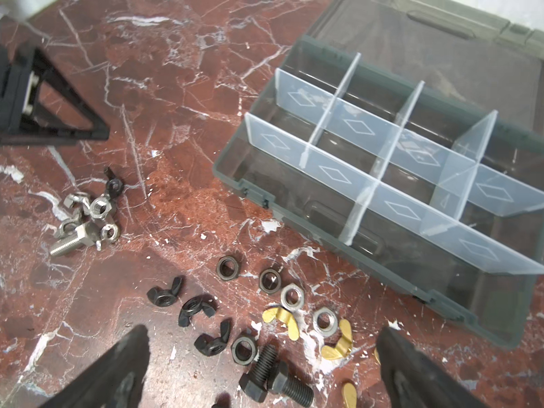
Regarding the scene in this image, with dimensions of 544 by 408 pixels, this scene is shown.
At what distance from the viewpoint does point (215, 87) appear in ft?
1.052

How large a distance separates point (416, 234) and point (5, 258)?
1.540 ft

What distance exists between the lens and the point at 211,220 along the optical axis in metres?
0.266

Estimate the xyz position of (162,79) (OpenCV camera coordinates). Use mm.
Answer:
(-158, -168, 324)

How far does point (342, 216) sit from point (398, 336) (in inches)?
7.34

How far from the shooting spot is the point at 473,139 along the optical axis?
0.253m

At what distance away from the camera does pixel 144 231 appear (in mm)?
262

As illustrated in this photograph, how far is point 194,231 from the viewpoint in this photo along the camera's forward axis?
0.263 meters

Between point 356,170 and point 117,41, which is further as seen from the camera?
point 117,41

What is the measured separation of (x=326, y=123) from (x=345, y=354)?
0.232 meters

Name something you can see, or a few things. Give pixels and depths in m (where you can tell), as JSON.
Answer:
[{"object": "silver screw", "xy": [69, 244], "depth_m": 0.242}, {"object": "dark grey organiser case", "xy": [309, 219]}]

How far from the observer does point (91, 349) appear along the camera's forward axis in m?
0.226

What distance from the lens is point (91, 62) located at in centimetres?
33.3

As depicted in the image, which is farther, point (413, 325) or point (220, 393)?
point (413, 325)

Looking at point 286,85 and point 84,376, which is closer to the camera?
point 84,376

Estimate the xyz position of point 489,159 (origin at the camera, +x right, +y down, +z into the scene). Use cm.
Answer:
(25.8, -4.9, 28.9)

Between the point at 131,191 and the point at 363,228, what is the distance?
11.02 inches

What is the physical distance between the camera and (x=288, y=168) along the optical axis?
0.931 ft
